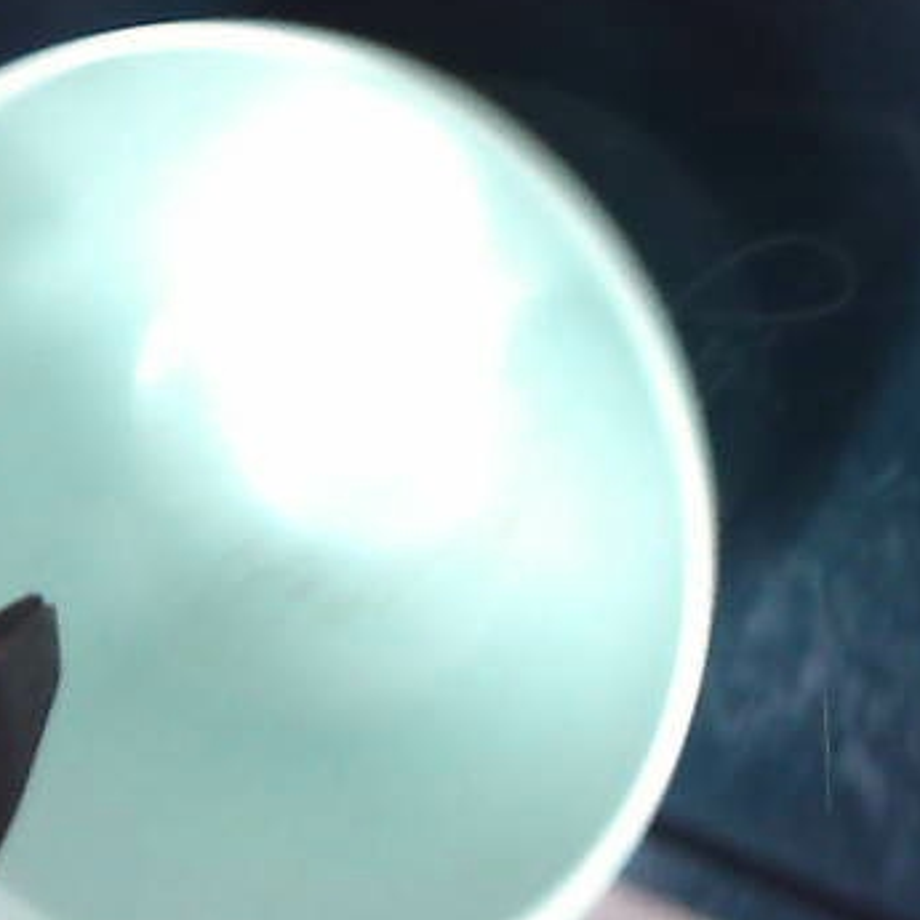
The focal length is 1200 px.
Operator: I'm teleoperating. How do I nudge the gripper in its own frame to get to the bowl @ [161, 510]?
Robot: 2.3 in left, 1.1 in down, 3.0 in forward.
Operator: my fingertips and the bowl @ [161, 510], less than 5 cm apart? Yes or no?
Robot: No.
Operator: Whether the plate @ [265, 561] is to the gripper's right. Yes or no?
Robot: No.
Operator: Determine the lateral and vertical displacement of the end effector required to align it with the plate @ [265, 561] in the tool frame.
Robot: 1.6 in left, 1.4 in down.
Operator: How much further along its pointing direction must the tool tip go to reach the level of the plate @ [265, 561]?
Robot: Approx. 2.9 in.
